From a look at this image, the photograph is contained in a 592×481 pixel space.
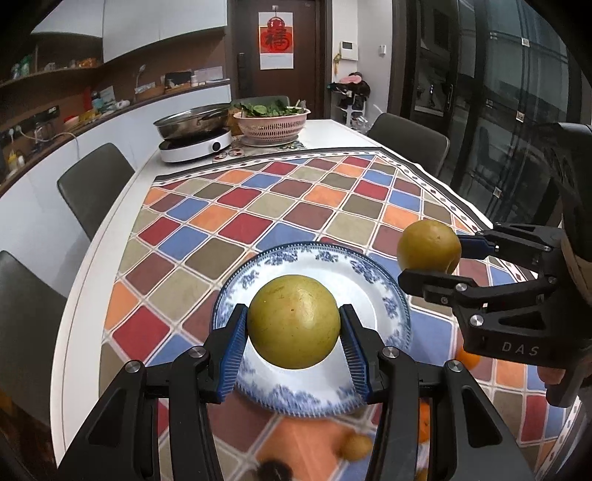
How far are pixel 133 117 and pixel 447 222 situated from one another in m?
2.02

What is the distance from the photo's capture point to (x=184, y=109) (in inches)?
53.43

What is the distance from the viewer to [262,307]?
0.318ft

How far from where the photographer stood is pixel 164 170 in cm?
58.7

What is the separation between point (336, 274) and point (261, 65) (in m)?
2.27

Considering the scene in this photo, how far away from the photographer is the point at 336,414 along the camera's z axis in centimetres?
15.7

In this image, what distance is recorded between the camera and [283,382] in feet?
0.61

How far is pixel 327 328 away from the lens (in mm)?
98

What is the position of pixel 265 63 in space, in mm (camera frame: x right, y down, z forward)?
(-264, -1799, 1608)

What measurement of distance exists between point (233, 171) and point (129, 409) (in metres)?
0.56

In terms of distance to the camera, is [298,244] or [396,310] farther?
[298,244]

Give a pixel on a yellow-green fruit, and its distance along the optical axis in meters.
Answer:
(293, 322), 0.093 meters

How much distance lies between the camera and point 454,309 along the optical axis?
9.8 centimetres

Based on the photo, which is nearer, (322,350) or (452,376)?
(452,376)

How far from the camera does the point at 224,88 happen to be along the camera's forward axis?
4.488 feet

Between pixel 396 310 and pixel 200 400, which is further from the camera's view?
pixel 396 310

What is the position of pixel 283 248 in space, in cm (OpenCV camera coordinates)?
(-1.3, -0.4, 30.6)

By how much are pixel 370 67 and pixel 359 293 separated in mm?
2203
